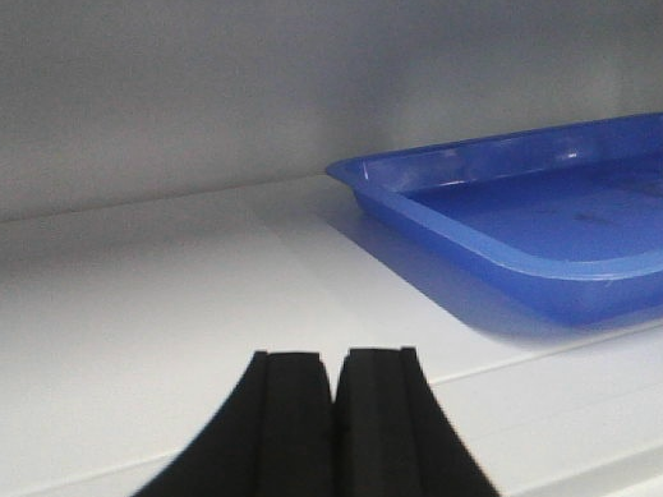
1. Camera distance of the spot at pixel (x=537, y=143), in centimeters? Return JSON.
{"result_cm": 48}
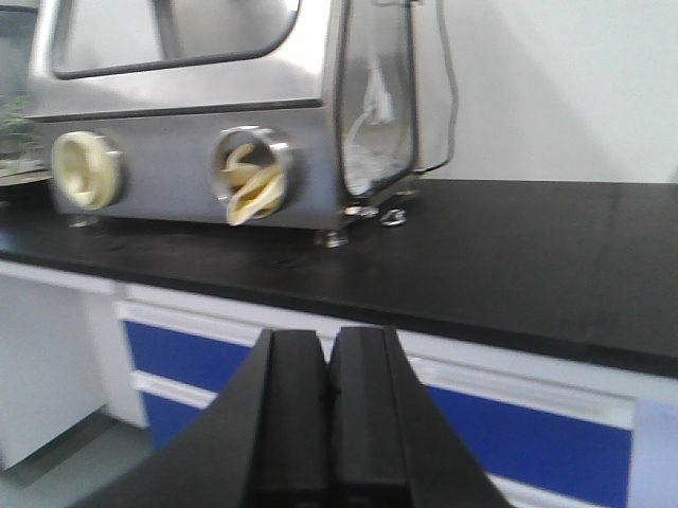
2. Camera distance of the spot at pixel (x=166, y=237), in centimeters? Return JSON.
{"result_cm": 99}
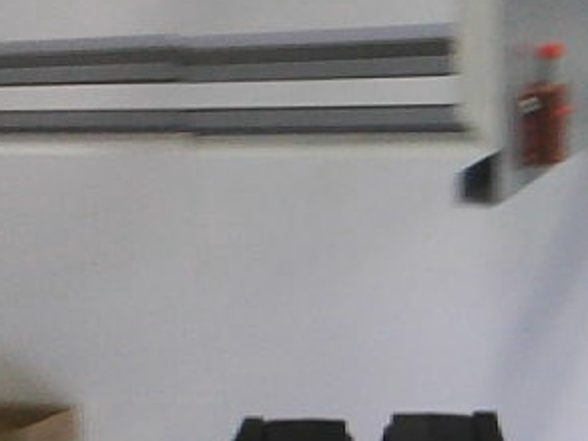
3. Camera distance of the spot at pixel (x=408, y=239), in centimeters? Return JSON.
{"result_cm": 91}
